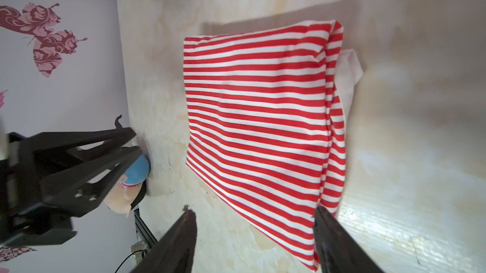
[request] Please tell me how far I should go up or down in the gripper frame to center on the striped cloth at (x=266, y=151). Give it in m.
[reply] You'd move 0.023 meters down.
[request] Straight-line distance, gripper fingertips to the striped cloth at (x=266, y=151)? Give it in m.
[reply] Distance is 0.090 meters.
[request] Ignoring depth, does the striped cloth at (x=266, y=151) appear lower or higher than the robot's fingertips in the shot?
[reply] The striped cloth at (x=266, y=151) is higher in the shot.
